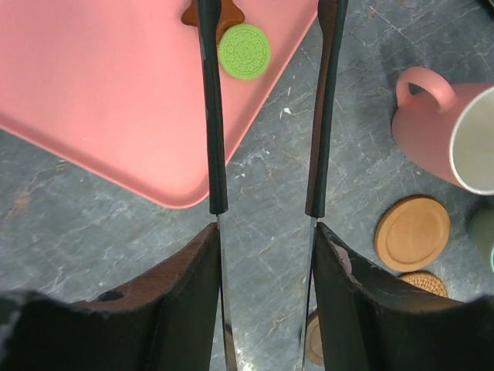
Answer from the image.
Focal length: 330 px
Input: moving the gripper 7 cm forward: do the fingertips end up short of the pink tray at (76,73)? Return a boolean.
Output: true
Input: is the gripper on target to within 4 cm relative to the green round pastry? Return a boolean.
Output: true
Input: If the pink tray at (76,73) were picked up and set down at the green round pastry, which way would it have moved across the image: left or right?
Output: right
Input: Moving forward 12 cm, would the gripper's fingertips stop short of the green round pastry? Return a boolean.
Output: true
